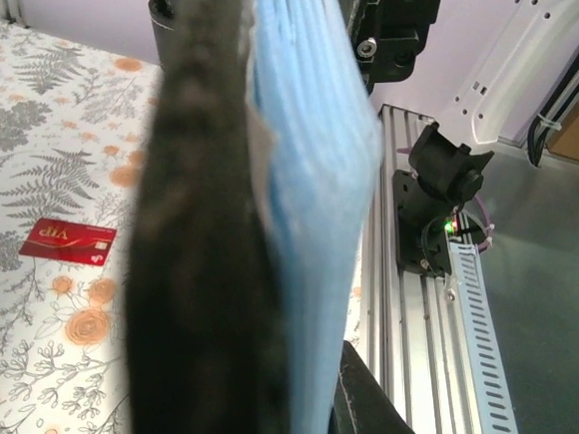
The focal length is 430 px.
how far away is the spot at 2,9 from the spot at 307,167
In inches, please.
approx 37.7 in
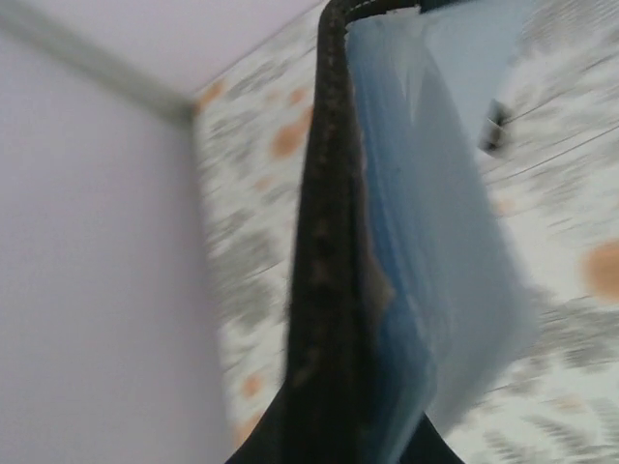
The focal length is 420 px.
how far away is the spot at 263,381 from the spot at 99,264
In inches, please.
approx 7.5 in
